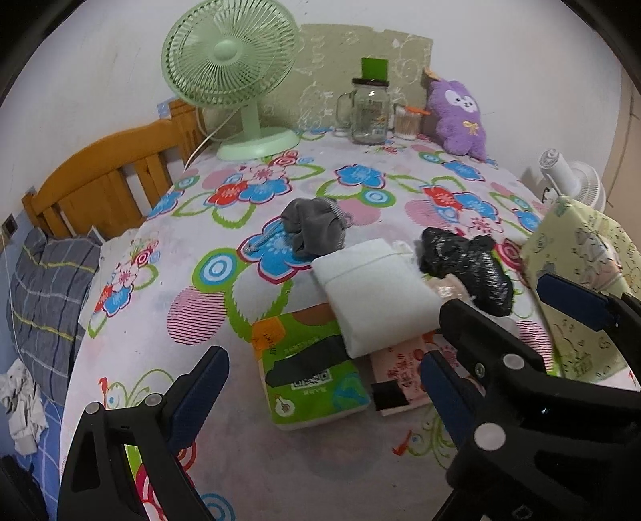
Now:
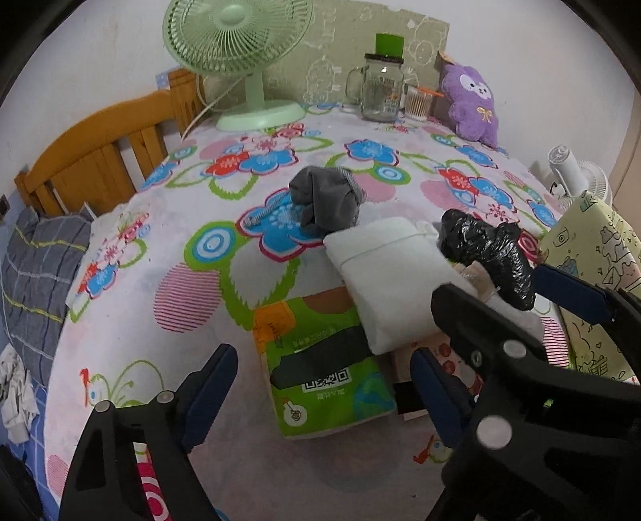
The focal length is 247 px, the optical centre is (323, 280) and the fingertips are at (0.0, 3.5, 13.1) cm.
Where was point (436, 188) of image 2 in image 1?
[420, 207]
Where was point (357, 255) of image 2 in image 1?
[338, 276]
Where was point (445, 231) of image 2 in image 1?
[423, 247]
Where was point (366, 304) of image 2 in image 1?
[344, 317]
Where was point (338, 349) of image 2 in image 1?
[321, 354]
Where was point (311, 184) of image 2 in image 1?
[299, 215]
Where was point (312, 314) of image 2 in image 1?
[300, 326]
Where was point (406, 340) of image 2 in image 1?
[378, 346]
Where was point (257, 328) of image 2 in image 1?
[255, 339]
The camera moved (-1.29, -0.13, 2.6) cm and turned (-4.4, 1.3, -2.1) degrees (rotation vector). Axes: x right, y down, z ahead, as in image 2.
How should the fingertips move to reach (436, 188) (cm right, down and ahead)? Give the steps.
Match in image 1: (420, 207)
Lens distortion: too large to triangulate
Estimated depth ≈ 24.9 cm
Right of the camera ≈ 13.1 cm
Down from the camera ≈ -10.5 cm
From the fingertips = (right, down, depth) - fingertips = (13.1, -10.5, 24.9) - (0.0, 3.5, 13.1) = (13.1, -14.0, 11.8) cm
Would the fingertips close on that exact spot? no
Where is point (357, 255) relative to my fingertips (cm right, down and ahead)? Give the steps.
Match in image 1: (338, 276)
Lens distortion: small
With the camera's turn undone = (338, 276) rotated by (4.4, -1.3, 2.1) degrees = (333, 257)
Shift in x = 333 - 357 = -24 px
Pixels from centre = 333 - 323 = 10 px
Depth = (focal length × move right - pixels from centre × move ahead) / shift = (247 × (-1.29) - 10 × 2.6) / (-24) = (-318.63 - 26) / (-24) = -344.63 / (-24) = 14.4 cm
Right of the camera = (x - centre x) × depth / focal length = (357 - 323) × 14.4 / 247 = 2.0 cm
Down from the camera = (y - centre y) × depth / focal length = (255 - 280) × 14.4 / 247 = -1.5 cm
From the fingertips = (right, down, depth) - fingertips = (2.0, -1.5, 14.4) - (0.0, 3.5, 13.1) = (2.0, -5.0, 1.3) cm
Would the fingertips close on that exact spot? no
